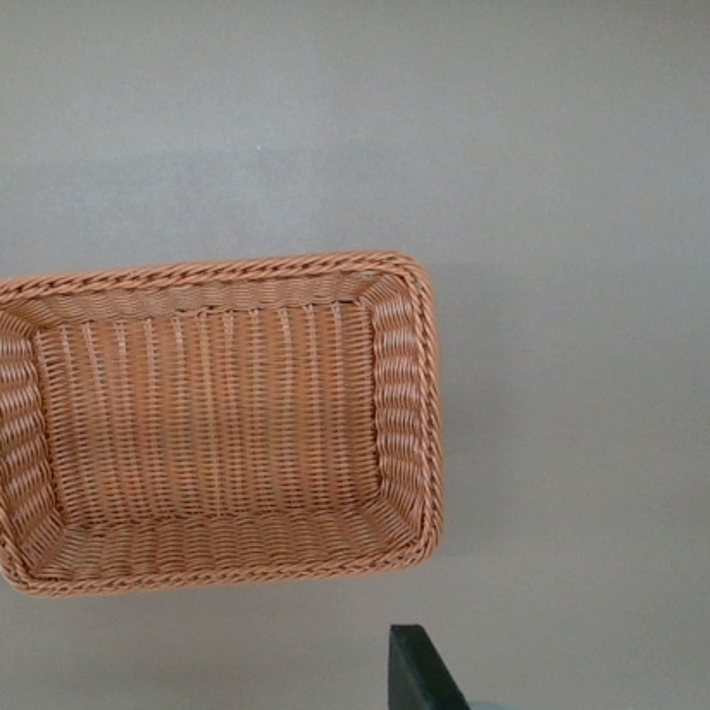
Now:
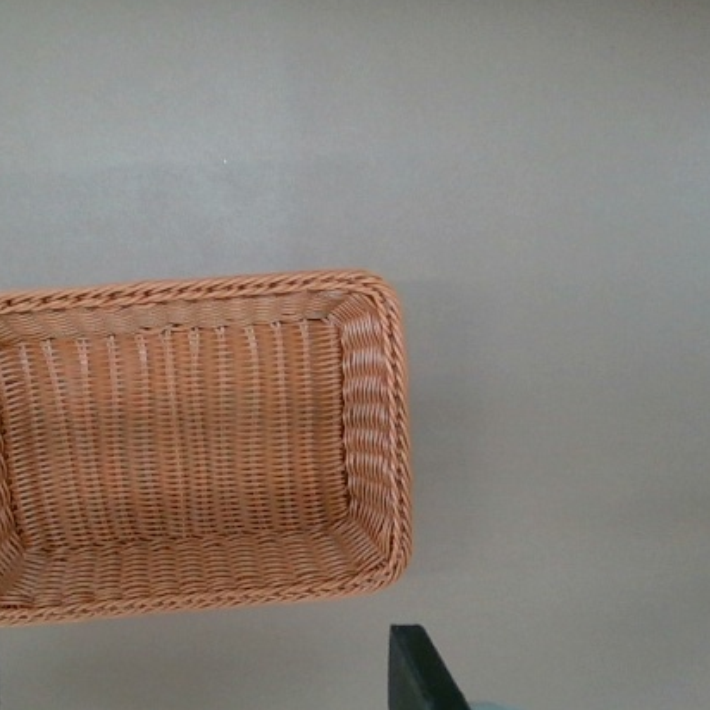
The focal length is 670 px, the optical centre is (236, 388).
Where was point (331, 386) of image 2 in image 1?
[363, 367]
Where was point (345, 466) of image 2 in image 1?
[376, 446]
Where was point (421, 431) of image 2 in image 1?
[451, 412]
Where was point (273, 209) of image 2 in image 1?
[305, 194]
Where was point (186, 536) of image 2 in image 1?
[221, 514]
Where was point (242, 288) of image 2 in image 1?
[275, 269]
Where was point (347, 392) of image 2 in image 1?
[378, 373]
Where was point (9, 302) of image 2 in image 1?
[51, 284]
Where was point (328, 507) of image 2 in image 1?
[359, 487]
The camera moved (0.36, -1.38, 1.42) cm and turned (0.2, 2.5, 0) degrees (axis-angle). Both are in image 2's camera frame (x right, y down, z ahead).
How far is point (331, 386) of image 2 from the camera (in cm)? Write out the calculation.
In image 1: (363, 367)
Lens distortion: small
Without the rotation = (363, 367) rotated by (-0.2, -2.5, 0) degrees = (333, 369)
Shift in y = 369 - 386 = -17 px
Pixels from centre = 369 - 388 = -19 px
Depth = (focal length * move down - pixels from centre * move ahead) / shift = (670 * (-1.38) - (-19) * 1.42) / (-17) = (-924.6 - (-26.98)) / (-17) = -897.62 / (-17) = 52.8 cm
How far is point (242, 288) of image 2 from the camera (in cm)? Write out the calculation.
In image 1: (275, 269)
Lens distortion: small
Without the rotation = (275, 269) rotated by (-0.2, -2.5, 0) degrees = (246, 272)
Shift in y = 272 - 288 = -16 px
Pixels from centre = 272 - 388 = -116 px
Depth = (focal length * move down - pixels from centre * move ahead) / shift = (670 * (-1.38) - (-116) * 1.42) / (-16) = (-924.6 - (-164.72)) / (-16) = -759.88 / (-16) = 47.5 cm
